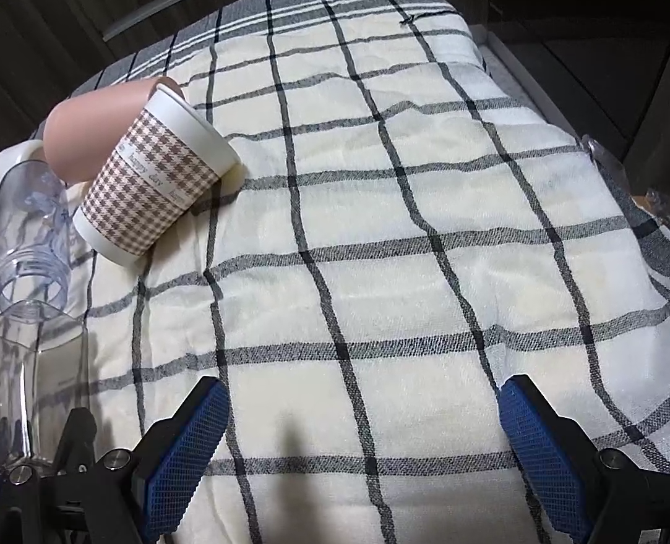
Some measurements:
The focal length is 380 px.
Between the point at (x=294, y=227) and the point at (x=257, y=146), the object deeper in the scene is the point at (x=257, y=146).
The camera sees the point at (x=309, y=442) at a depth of 0.15 m.
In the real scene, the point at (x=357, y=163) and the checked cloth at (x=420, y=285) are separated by 0.08 m, point to point.
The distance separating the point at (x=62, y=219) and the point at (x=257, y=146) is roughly 0.16 m.
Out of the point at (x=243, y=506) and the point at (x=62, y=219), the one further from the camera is the point at (x=62, y=219).
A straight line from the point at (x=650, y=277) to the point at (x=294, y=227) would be 0.19 m long.
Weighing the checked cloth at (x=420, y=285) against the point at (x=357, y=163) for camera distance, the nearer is the checked cloth at (x=420, y=285).
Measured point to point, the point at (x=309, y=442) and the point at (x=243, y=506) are 0.04 m apart.
